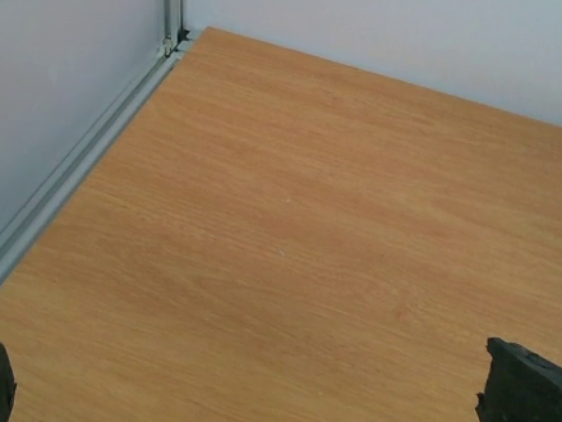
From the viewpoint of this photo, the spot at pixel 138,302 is 398 mm away.
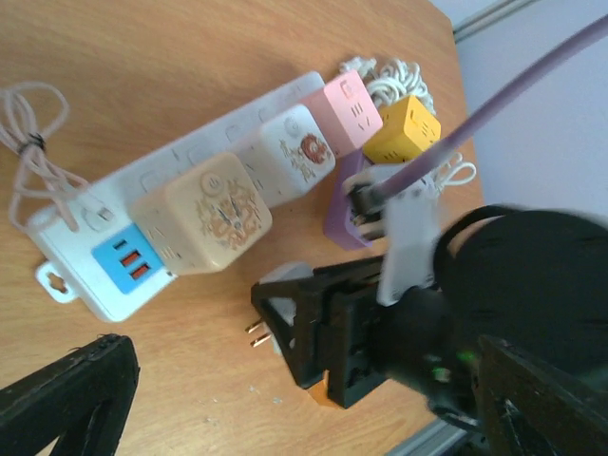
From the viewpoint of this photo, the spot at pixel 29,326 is 214 mm away.
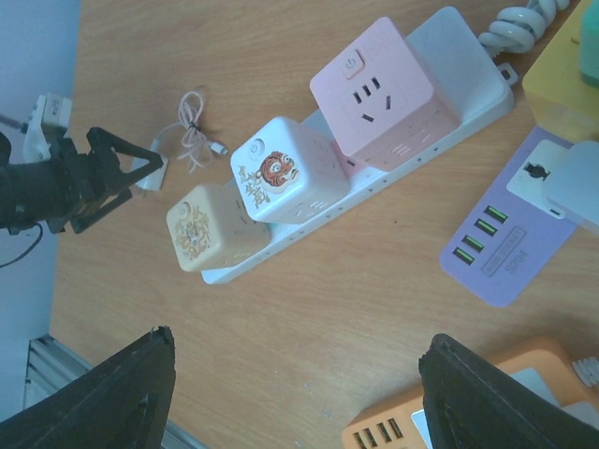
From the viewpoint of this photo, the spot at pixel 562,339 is 219 mm away.
